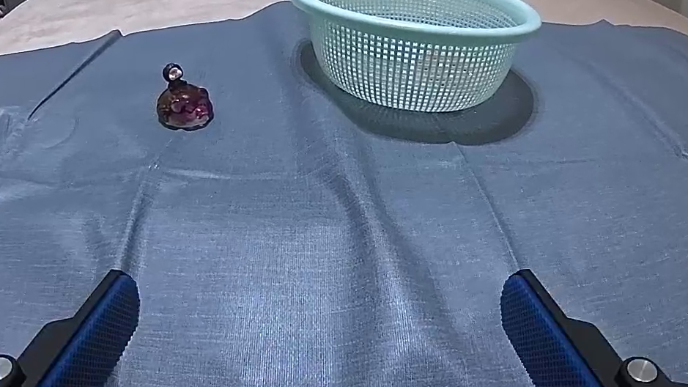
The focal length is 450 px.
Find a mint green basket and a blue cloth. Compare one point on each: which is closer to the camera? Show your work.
Mint green basket: pixel (398, 39), depth: about 28.2 cm
Blue cloth: pixel (320, 380), depth: about 16.8 cm
Depths: 16.8 < 28.2
Closer: blue cloth
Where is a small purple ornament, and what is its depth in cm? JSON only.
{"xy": [182, 108], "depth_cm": 33.0}
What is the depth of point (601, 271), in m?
0.201
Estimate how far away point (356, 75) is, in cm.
32.4
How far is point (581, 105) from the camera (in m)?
0.347
